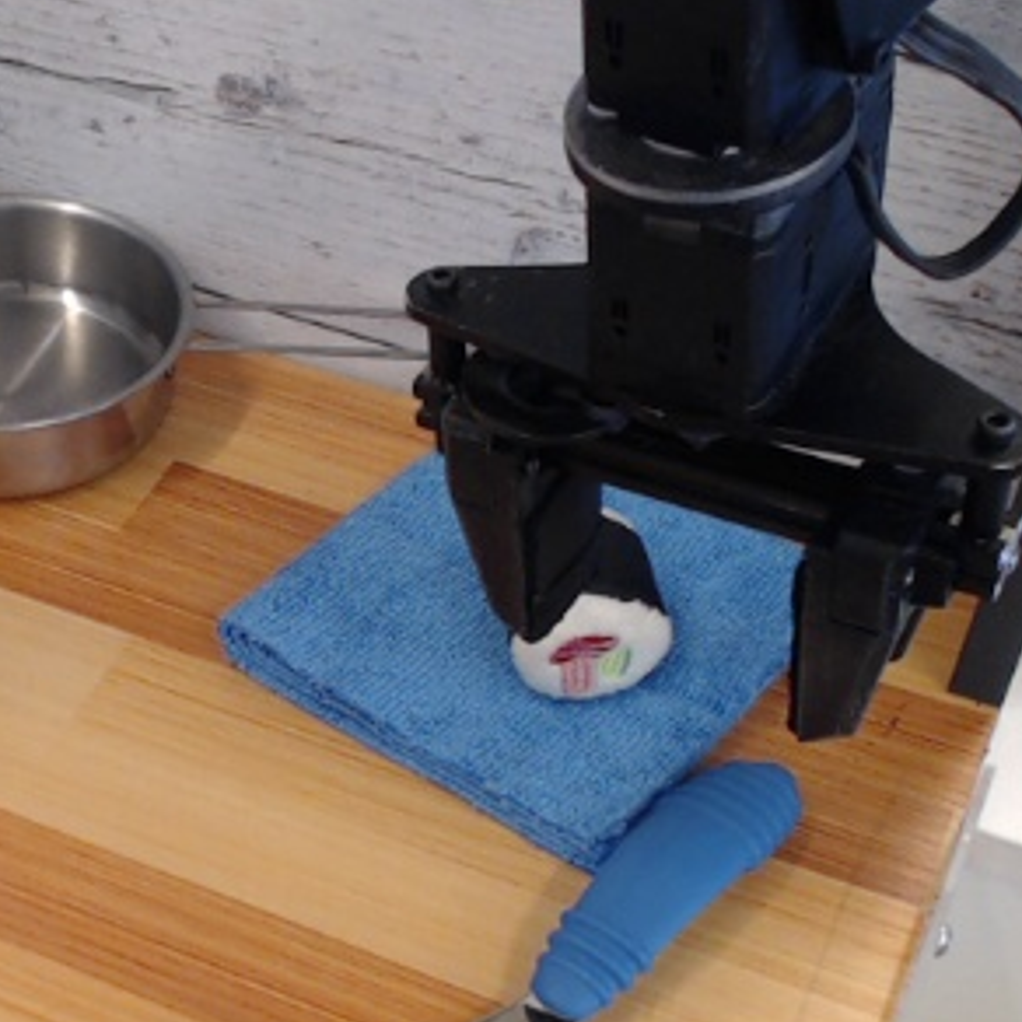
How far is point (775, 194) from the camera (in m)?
0.285
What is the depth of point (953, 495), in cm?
32.6
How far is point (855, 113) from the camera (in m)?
0.289
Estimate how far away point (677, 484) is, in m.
0.343
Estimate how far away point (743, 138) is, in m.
0.282
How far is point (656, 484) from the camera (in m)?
0.346
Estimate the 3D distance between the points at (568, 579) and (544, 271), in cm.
6.2
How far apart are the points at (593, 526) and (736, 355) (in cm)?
8.0
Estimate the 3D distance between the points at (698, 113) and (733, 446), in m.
0.070
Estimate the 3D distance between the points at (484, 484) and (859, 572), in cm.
6.5
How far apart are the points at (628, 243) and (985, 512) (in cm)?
6.7
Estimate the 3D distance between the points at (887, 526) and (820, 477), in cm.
1.8
